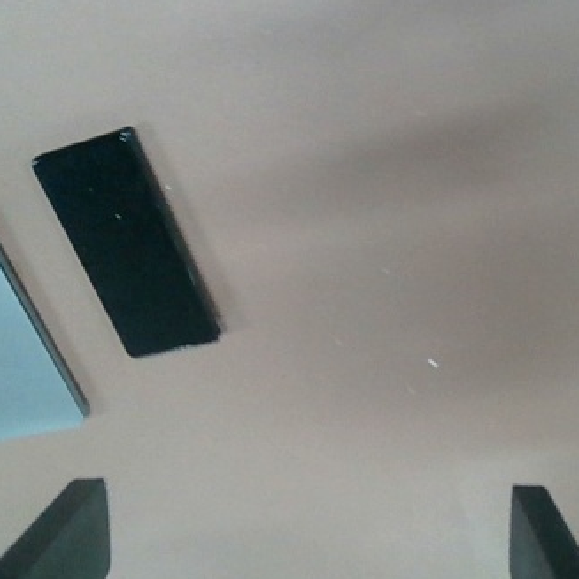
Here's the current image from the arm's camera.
lateral correction for the phone at (x=126, y=241) (m) = 0.145 to the left
EE vertical move in image to aim at the phone at (x=126, y=241) = up
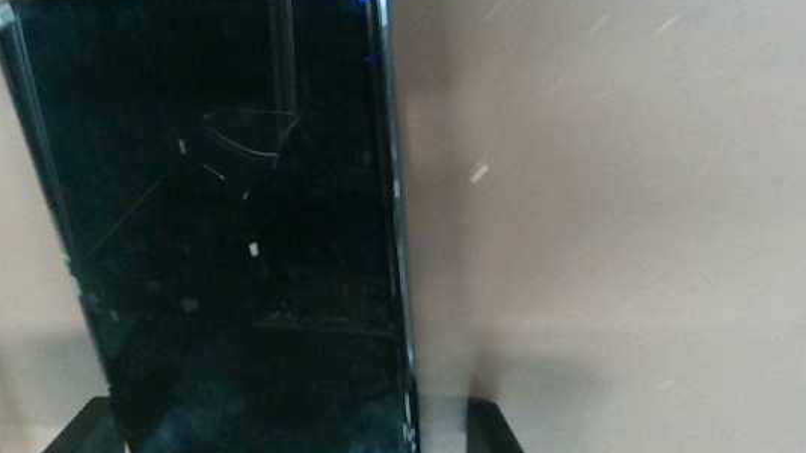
lateral correction for the phone at (x=248, y=231) (m) = 0.007 to the left
EE vertical move in image to aim at the phone at (x=248, y=231) = up
